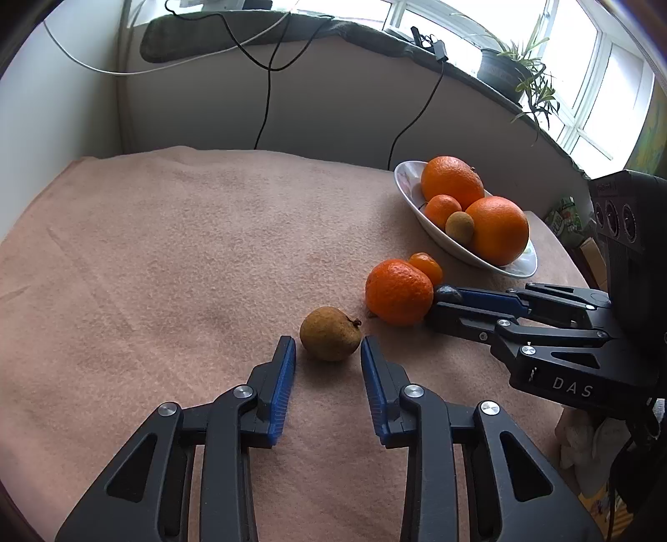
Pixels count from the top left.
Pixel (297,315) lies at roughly 0.14 m from the camera.
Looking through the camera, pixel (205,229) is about 0.16 m away.
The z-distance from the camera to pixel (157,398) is 0.09 m.
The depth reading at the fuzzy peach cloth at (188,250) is 0.15 m.
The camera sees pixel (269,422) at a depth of 0.07 m.
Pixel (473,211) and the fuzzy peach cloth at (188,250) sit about 0.22 m from each other.
